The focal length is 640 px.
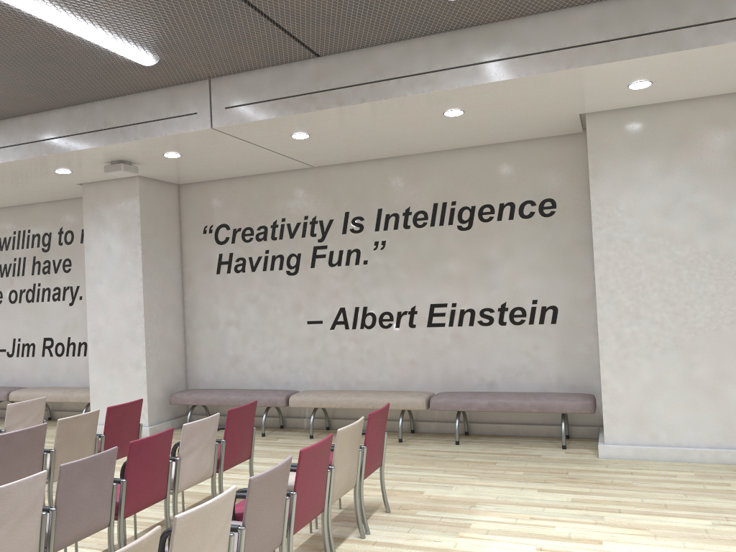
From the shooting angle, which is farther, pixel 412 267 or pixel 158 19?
pixel 412 267

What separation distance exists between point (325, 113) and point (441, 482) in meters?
3.62

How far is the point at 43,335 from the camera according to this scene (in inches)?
408

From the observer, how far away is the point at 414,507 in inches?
207

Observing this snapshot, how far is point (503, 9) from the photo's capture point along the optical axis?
512 cm

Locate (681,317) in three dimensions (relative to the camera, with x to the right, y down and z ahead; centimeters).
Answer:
(306, 40, 622)

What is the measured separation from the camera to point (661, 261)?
247 inches

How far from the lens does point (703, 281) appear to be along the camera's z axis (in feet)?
20.2

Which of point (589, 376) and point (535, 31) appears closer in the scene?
point (535, 31)

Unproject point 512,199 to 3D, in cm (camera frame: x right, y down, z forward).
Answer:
(174, -93, 765)

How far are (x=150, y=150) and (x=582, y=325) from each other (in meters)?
5.31

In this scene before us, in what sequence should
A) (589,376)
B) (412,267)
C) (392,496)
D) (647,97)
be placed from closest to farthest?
1. (392,496)
2. (647,97)
3. (589,376)
4. (412,267)

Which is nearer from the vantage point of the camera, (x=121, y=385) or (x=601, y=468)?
(x=601, y=468)

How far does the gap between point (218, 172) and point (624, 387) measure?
570 cm

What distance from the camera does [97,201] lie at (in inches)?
350

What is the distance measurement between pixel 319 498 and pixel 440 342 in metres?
4.18

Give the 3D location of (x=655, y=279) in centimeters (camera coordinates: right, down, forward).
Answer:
(285, 3, 630)

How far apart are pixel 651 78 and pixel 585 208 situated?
6.85 feet

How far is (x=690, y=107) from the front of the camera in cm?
620

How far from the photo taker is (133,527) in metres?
5.08

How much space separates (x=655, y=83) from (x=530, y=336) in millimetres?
3153

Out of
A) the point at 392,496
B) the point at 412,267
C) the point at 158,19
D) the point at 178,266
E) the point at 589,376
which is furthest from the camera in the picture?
the point at 178,266

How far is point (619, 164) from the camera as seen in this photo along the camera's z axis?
643 centimetres
